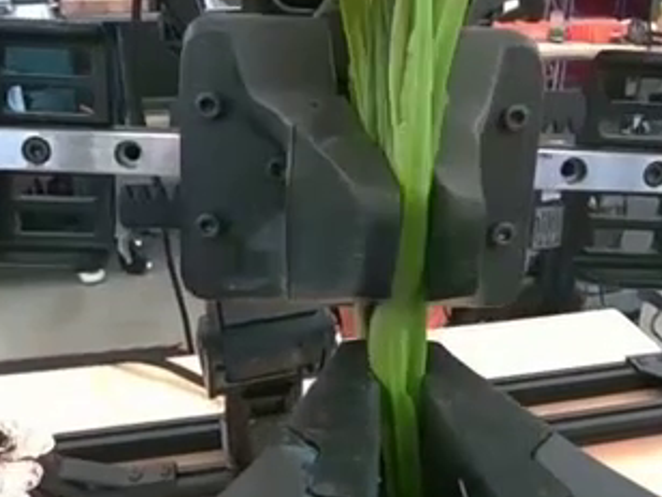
Is the spot at column 136, row 427 nearer the camera than the spot at column 497, row 489, or is it the reverse?
Answer:
the spot at column 497, row 489
I'd like to know the distance between the spot at column 87, row 89 and the spot at column 89, row 164. In centimetres, please.
Answer:
approx. 1.6 cm
What's the length of the vector from the spot at column 497, row 489 to the spot at column 512, row 181 in centimetres?
Answer:
approx. 8.0 cm
What's the as-the-crow-flies distance from the spot at column 136, row 427 to the spot at column 196, row 414 in centimetres?
Answer:
approx. 5.0 cm
How far is the spot at column 445, row 16 from where the picture was taken in centimetres?
Answer:
approx. 9.6 cm
Compute the depth of the spot at column 196, row 414 in camera coordinates. In centimetres, please.
Answer:
approx. 53.9 cm
How much distance separates the camera from the spot at column 512, row 181 in centimetres?
Answer:
approx. 13.3 cm
